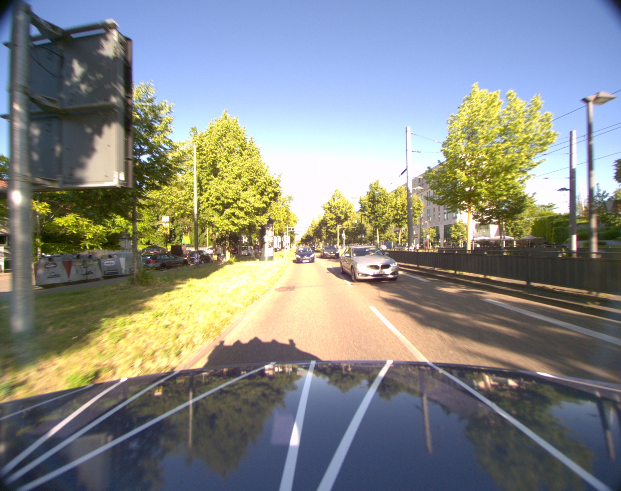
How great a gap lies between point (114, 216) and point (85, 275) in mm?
5758

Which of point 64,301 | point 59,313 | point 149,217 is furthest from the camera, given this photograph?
point 149,217

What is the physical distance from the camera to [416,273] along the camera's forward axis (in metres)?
11.0

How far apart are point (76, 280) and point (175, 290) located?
619cm

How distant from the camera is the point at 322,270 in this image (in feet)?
49.7

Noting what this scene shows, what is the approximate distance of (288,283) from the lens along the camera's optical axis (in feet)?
34.9

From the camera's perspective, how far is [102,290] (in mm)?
8329

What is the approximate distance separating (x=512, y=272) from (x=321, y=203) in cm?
3309

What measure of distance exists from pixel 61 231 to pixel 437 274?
30121 millimetres

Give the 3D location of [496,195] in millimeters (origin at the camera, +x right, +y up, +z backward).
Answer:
(6807, 1840, -8180)

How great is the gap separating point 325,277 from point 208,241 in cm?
5268

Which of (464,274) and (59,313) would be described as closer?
(59,313)

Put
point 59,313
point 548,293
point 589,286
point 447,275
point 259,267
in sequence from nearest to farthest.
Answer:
point 589,286, point 59,313, point 548,293, point 447,275, point 259,267

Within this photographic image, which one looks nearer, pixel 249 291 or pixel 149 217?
pixel 249 291

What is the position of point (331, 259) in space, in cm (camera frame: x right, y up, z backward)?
(243, -152, -2521)

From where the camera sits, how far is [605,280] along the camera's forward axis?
15.2 ft

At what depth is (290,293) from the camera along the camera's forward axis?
27.2ft

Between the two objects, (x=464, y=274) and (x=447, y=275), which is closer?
(x=464, y=274)

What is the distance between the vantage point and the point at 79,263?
34.9 feet

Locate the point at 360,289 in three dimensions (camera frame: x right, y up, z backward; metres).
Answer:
(1.91, -1.66, -8.50)

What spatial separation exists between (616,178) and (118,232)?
42.3m

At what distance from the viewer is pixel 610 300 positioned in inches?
179

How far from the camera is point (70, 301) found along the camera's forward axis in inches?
254
